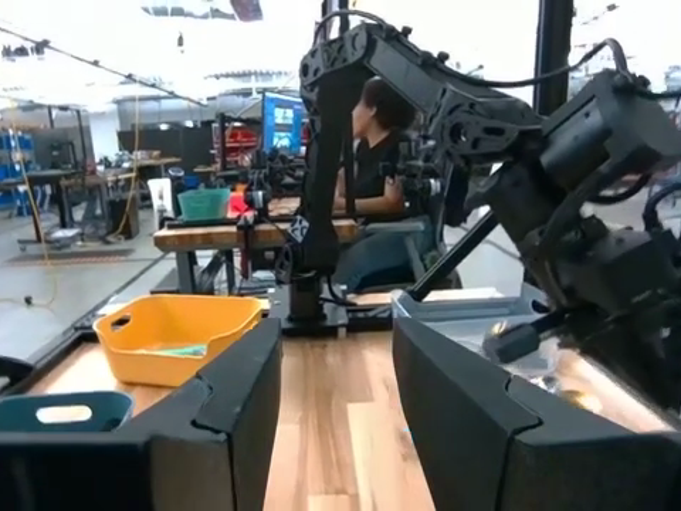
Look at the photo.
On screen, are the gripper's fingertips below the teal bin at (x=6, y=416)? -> no
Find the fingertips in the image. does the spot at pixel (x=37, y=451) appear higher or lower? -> lower
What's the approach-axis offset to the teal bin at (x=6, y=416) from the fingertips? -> roughly 23.7 cm
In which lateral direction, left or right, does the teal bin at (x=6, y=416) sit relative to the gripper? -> left
